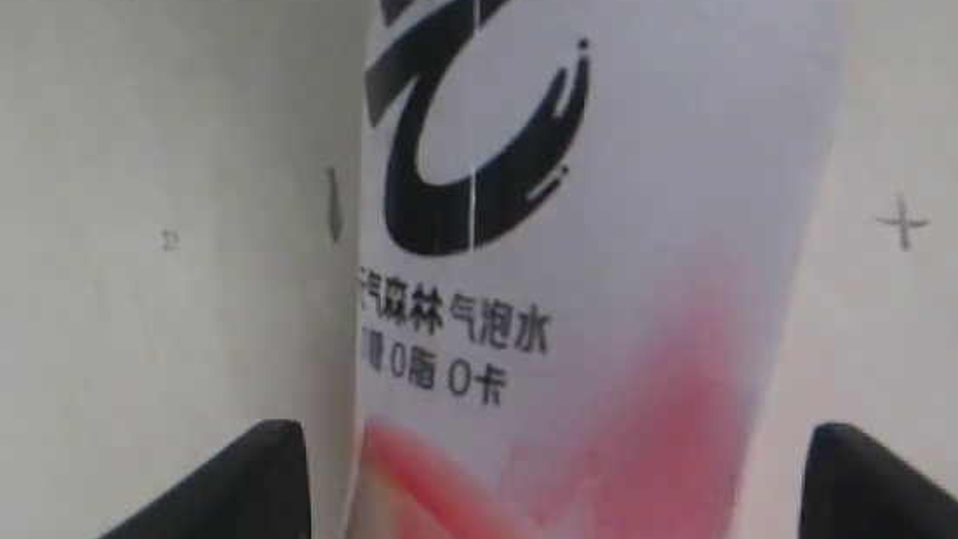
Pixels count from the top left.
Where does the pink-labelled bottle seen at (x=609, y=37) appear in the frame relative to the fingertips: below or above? In the frame, the pink-labelled bottle seen at (x=609, y=37) is above the fingertips.
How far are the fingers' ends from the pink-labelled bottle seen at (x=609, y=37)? Distance is 6.1 cm.
